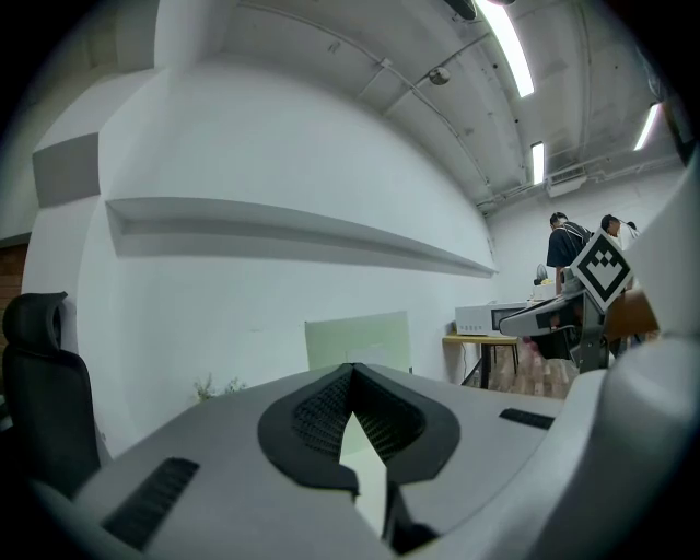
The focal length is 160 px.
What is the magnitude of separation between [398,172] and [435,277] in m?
0.974

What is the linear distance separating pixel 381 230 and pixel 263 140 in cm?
72.1

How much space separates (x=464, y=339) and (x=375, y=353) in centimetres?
126.9

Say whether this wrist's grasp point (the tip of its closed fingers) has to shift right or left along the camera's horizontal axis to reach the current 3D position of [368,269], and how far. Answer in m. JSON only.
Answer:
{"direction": "right", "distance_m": 0.099}

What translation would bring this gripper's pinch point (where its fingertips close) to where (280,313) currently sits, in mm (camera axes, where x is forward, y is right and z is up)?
(528, -292, -83)

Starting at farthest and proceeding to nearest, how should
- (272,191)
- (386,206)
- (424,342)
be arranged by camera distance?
(424,342), (386,206), (272,191)

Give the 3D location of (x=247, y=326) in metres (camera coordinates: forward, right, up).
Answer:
(0.555, -0.388, -0.176)

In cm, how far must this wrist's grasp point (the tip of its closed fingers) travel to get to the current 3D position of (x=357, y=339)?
22.5

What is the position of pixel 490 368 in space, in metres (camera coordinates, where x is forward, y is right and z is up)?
(1.150, 1.320, -0.826)

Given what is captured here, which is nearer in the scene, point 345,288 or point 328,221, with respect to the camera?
point 328,221

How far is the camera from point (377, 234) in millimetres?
901

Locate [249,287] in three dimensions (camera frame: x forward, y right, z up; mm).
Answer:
(588, -392, -27)

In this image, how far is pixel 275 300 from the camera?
2.085ft

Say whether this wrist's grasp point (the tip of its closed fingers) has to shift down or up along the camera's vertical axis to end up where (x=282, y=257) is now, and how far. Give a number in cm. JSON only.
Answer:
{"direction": "up", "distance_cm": 15.3}

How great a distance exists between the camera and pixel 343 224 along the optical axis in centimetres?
74.9

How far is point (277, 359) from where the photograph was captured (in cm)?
59.1

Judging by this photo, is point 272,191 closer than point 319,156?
Yes

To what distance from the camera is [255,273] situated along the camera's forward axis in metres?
0.608

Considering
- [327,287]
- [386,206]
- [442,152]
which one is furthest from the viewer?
[442,152]

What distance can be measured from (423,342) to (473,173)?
3.153 m

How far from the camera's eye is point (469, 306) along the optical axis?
1193mm

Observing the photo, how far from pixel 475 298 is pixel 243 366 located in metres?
2.793

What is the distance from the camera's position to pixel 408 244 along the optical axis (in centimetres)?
110.4

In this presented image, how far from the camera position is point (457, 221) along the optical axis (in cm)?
177.6

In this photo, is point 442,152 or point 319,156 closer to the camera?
point 319,156

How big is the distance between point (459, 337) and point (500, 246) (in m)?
3.884

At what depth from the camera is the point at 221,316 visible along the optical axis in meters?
0.507
